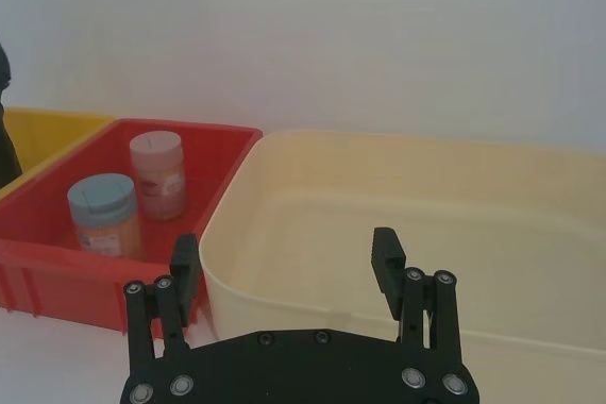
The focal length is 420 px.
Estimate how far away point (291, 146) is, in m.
0.45
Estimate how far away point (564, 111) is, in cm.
46.4
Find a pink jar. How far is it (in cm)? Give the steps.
Pixel: (155, 149)
Endpoints: (154, 132), (165, 219)
Size in pixels = √((165 − 154)² + (219 − 132)²) = 88 px
Actual size ≈ 8.7 cm
Distance from the camera = focal length × actual size ÷ size in pixels = 420 × 8.7 ÷ 88 = 41.5 cm
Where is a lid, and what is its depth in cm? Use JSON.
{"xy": [101, 201], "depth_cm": 31.0}
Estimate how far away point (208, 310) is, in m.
0.32
